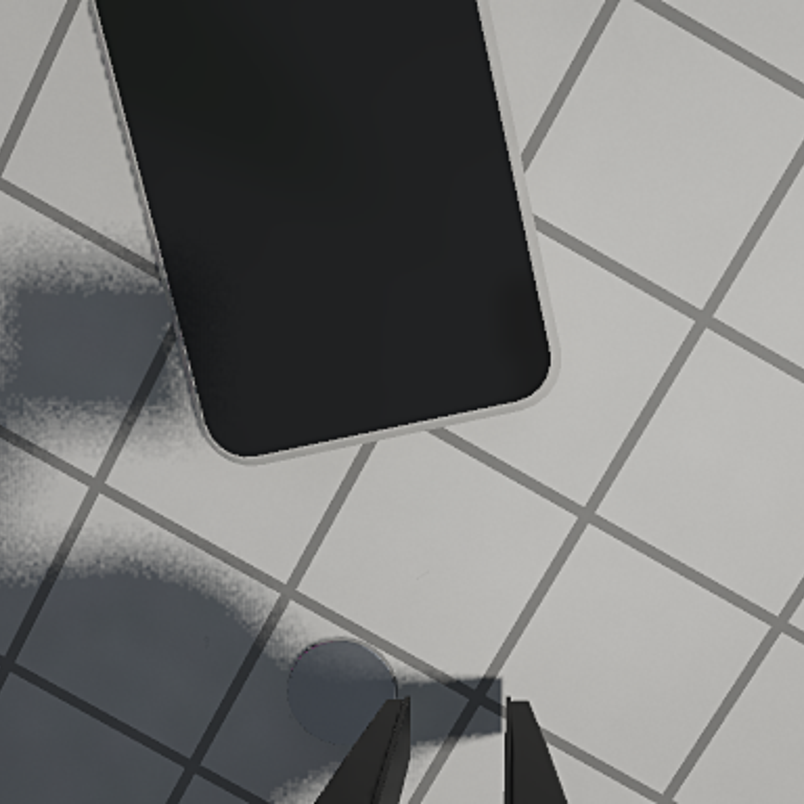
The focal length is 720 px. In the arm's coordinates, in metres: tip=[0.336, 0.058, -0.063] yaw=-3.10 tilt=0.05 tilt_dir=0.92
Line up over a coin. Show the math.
Coin: pixel (340, 687)
Going straight down, the gripper lands at: (463, 700)
Error right in the picture ≈ -0.025 m
Error up in the picture ≈ 0.003 m
Picture right, in the arm's axes = (cos(yaw), sin(yaw)) = (cos(-3.10), sin(-3.10)) = (-0.999, -0.042)
Picture up, in the arm's axes = (-sin(yaw), cos(yaw)) = (0.042, -0.999)
Move = error right × picture right + error up × picture up = -0.025 × (-0.999, -0.042) + 0.003 × (0.042, -0.999) = (0.025, -0.002) m
Goal = tip + move = (0.336, 0.058) + (0.025, -0.002) = (0.361, 0.056) m
Distance to move = √(0.025² + (-0.002)²) = 0.025 m
Lined up already (within 0.02 m)? 0.025 ≥ 0.02, so no
